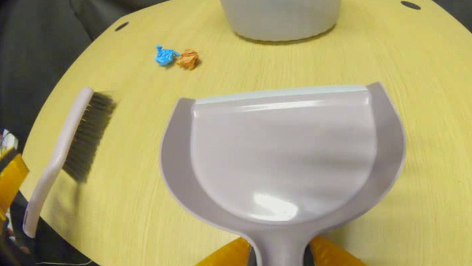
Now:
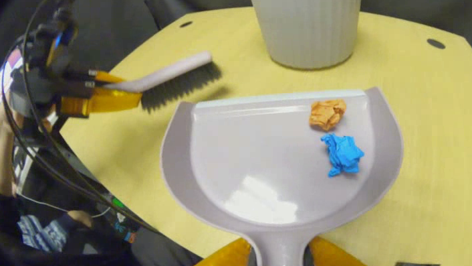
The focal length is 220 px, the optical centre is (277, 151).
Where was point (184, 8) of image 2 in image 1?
[117, 12]
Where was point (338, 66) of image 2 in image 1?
[321, 37]
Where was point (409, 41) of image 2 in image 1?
[384, 5]
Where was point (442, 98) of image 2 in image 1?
[439, 60]
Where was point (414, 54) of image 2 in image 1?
[395, 16]
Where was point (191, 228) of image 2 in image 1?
out of view
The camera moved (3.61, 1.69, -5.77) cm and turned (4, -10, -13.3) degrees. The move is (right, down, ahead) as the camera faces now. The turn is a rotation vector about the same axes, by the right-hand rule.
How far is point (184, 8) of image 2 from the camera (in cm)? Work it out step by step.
Match in image 1: (117, 12)
Lens distortion: too large to triangulate
Estimated depth ≈ 63.4 cm
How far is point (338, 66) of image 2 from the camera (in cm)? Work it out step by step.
Match in image 1: (321, 37)
Lens distortion: too large to triangulate
Estimated depth ≈ 27.1 cm
